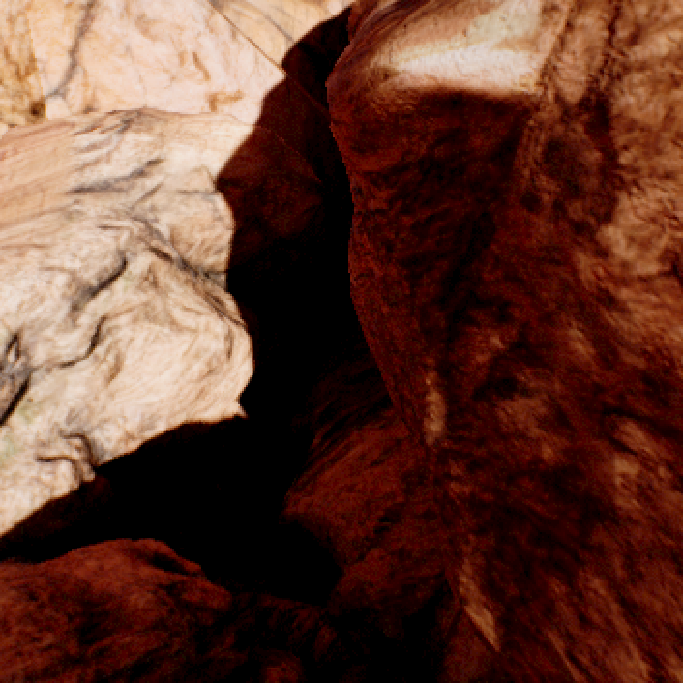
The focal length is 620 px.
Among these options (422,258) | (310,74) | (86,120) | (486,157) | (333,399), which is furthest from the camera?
(310,74)

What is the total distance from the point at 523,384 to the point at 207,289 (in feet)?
33.7

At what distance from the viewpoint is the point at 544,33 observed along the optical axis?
4.51 m

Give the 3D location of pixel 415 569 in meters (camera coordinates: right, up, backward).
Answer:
(1.39, -4.34, -13.36)

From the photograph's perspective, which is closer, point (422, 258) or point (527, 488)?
point (527, 488)

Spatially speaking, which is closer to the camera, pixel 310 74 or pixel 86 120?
pixel 86 120

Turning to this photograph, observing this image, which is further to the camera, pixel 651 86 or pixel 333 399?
pixel 333 399

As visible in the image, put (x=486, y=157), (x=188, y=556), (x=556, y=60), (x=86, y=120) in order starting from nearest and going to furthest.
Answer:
1. (x=556, y=60)
2. (x=486, y=157)
3. (x=86, y=120)
4. (x=188, y=556)

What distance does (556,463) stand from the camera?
5453 mm

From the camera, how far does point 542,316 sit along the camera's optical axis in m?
4.86

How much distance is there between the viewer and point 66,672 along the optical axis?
324 inches

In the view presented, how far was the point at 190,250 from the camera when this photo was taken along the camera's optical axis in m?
13.6

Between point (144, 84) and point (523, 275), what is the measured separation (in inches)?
553

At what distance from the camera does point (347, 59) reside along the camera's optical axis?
670cm

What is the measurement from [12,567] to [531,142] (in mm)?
9099

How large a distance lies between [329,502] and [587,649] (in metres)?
9.45

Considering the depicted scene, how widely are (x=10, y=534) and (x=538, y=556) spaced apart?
826 cm

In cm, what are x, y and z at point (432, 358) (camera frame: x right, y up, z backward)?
(92, -12, -660)

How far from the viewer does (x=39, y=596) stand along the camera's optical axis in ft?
28.7

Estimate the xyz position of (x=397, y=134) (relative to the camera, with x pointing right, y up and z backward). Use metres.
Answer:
(0.57, 2.13, -6.10)

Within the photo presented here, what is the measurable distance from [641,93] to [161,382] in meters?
10.7

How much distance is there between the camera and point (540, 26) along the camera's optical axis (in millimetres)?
4549

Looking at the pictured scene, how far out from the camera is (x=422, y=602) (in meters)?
13.2
